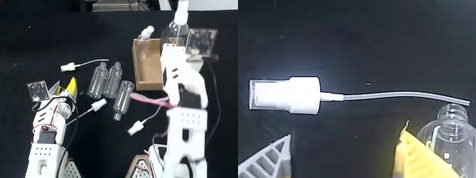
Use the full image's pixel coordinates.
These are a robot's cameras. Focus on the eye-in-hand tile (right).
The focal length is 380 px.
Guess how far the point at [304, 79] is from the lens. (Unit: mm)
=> I'd estimate 235 mm.
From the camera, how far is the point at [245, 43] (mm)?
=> Approximately 261 mm.
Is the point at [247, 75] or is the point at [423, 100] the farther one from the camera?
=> the point at [423, 100]
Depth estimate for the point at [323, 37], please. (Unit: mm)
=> It's about 291 mm away.
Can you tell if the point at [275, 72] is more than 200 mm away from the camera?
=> Yep.
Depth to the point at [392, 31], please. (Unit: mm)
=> It's about 325 mm away.
